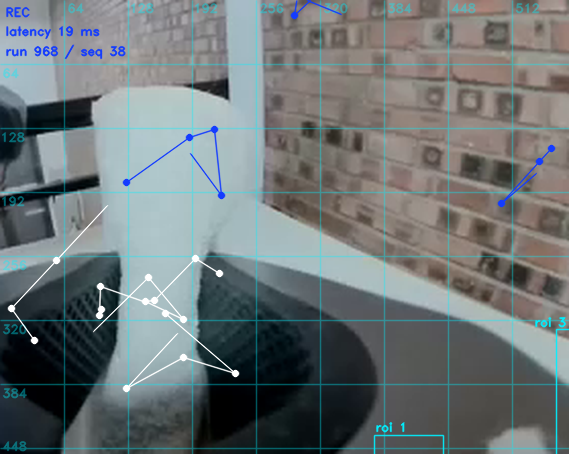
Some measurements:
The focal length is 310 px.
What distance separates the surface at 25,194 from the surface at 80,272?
About 33.7 in

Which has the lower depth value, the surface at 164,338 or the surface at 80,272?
The surface at 80,272

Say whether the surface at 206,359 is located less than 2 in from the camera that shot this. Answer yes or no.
No

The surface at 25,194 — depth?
About 26.0 in

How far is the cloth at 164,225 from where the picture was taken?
About 4.2 in

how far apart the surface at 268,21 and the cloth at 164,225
About 32.9 in

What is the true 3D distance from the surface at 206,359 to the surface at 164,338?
About 0.7 in

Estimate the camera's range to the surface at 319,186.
About 33.8 in

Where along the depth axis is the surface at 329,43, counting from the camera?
About 25.9 in

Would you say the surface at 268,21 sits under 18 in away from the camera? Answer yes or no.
No

